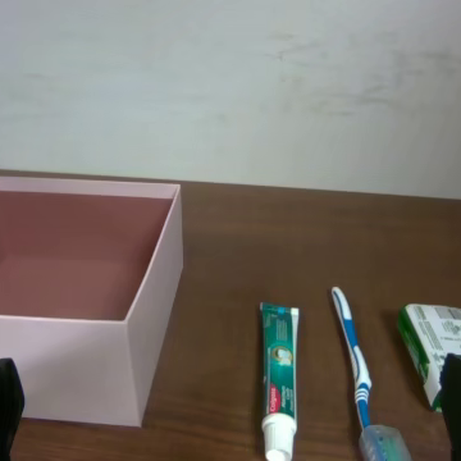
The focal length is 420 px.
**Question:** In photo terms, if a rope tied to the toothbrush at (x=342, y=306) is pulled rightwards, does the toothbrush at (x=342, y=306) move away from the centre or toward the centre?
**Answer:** away from the centre

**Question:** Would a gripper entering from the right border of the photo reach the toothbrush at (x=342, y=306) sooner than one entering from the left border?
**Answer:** yes

